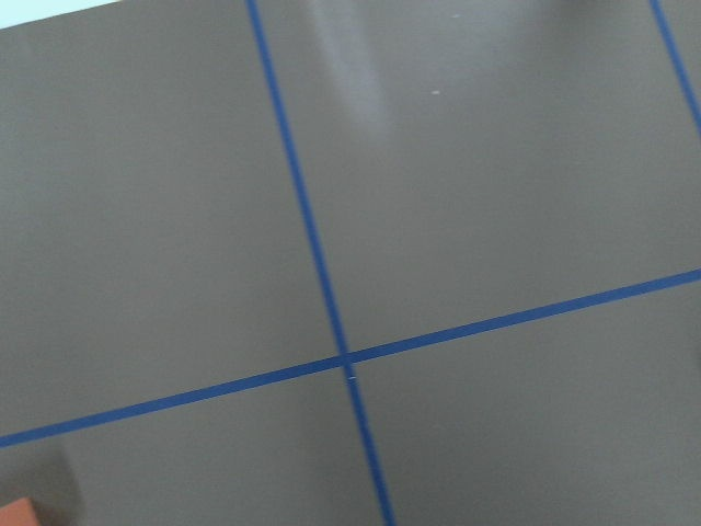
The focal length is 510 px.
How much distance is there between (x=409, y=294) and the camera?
48.2 cm

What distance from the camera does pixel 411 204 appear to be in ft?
1.61

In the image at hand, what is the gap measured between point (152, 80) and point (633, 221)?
491 mm

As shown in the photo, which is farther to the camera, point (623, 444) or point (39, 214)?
point (39, 214)

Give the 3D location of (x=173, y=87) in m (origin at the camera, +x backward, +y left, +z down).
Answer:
(-0.508, 0.177, -0.178)

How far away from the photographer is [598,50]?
0.51m

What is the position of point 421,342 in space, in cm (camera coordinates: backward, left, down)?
(-47.7, -6.6, 7.2)

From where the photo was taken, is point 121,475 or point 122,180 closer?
point 121,475

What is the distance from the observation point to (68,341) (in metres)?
0.48

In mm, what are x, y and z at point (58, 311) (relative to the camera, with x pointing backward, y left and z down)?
(-485, 279, 45)

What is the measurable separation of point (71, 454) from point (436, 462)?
13.25 inches

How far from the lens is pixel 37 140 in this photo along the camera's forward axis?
50.4cm

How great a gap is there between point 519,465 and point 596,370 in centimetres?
11.2

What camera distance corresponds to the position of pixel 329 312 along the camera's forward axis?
18.93 inches

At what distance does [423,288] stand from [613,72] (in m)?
0.29

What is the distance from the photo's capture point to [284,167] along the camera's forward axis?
498mm

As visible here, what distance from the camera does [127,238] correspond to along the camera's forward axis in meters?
0.49

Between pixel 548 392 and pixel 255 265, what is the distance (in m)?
0.30

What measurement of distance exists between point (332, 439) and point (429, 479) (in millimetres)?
95

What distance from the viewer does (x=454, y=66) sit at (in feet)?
1.66
